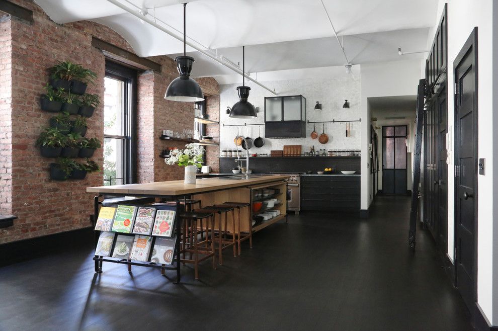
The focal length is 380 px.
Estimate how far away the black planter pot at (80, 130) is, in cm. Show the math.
Endpoints: (72, 126), (86, 132)
True span ≈ 22.5 cm
Span in pixels = √((86 − 72)² + (132 − 126)²) = 15 px
Depth = focal length × true span / span in pixels = 380 × 22.5 / 15 = 570.0 cm
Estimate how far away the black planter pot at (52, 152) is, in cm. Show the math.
Endpoints: (39, 151), (61, 152)
True span ≈ 28.0 cm
Span in pixels = √((61 − 39)² + (152 − 151)²) = 22 px
Depth = focal length × true span / span in pixels = 380 × 28.0 / 22 = 483.6 cm
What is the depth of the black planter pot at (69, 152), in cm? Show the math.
Endpoints: (61, 152), (78, 153)
True span ≈ 24.6 cm
Span in pixels = √((78 − 61)² + (153 − 152)²) = 17 px
Depth = focal length × true span / span in pixels = 380 × 24.6 / 17 = 549.9 cm
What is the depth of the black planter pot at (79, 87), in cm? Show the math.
Endpoints: (70, 85), (86, 89)
True span ≈ 22.9 cm
Span in pixels = √((86 − 70)² + (89 − 85)²) = 16 px
Depth = focal length × true span / span in pixels = 380 × 22.9 / 16 = 543.9 cm
